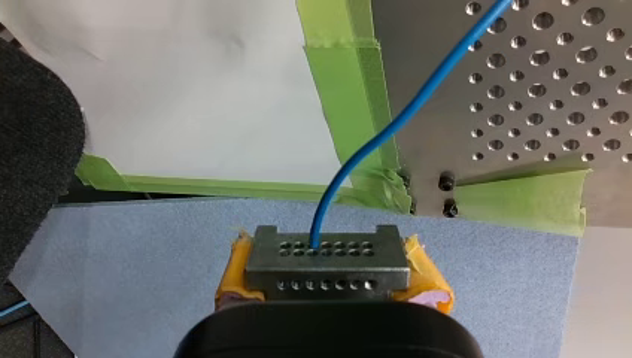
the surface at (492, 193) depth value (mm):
303
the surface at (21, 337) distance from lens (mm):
586
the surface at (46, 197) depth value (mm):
374
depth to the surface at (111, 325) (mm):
587
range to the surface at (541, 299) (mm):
433
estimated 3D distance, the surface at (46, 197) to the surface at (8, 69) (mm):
104
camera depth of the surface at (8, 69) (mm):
340
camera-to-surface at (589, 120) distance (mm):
245
